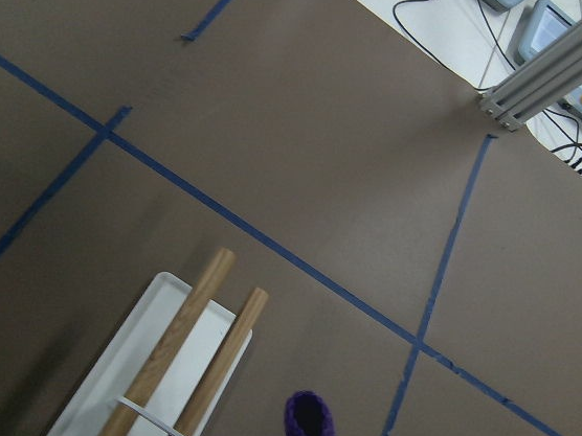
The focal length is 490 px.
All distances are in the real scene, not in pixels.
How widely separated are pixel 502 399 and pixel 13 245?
545 mm

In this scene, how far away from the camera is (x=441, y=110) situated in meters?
0.700

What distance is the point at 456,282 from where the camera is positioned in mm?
600

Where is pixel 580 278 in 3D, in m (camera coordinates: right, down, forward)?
(0.405, 0.085, 0.685)

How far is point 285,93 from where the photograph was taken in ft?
1.978

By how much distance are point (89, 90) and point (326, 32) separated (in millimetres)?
325

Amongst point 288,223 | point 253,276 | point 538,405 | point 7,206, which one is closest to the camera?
point 7,206

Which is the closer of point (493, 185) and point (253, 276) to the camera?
point (253, 276)

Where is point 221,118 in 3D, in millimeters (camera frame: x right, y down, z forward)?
(-79, -113, 555)

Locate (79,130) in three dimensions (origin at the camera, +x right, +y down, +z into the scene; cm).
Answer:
(-21.2, -8.8, 48.5)

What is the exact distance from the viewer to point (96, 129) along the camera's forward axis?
0.493 meters

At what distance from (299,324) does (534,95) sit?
0.460 m

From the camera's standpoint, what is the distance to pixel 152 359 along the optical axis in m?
0.315

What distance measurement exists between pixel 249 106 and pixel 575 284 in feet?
1.660

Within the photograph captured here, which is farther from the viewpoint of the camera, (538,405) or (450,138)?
(450,138)

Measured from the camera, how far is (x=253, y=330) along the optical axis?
1.577ft

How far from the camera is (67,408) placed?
1.292ft

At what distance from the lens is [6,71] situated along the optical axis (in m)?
0.479

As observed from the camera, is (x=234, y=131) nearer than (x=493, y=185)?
Yes

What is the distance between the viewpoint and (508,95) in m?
0.694

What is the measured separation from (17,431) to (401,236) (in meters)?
0.437

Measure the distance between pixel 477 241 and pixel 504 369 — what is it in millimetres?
162

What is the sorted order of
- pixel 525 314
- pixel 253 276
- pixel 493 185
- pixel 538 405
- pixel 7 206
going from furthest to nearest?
pixel 493 185
pixel 525 314
pixel 538 405
pixel 253 276
pixel 7 206
